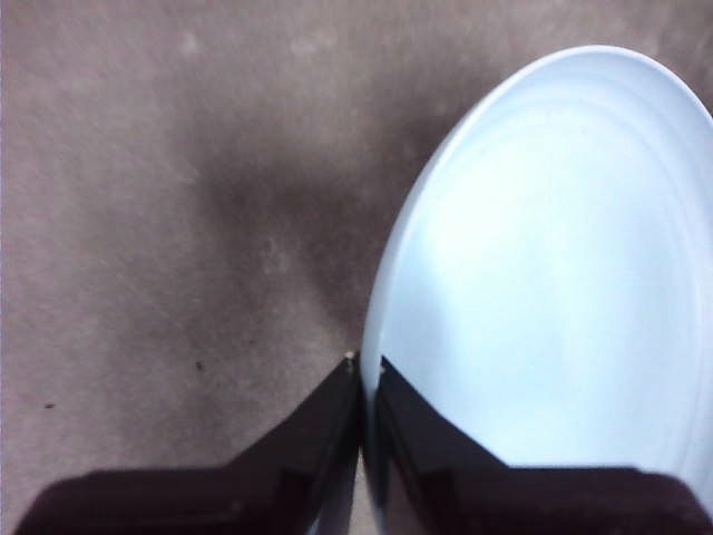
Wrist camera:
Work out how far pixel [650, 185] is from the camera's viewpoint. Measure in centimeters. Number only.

20.4

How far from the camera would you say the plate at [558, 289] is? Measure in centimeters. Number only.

18.7

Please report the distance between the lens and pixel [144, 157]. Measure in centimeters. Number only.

29.4

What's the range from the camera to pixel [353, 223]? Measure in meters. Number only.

0.292

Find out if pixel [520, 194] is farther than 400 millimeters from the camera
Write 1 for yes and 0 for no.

0

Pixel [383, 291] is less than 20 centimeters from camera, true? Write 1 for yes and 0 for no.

1

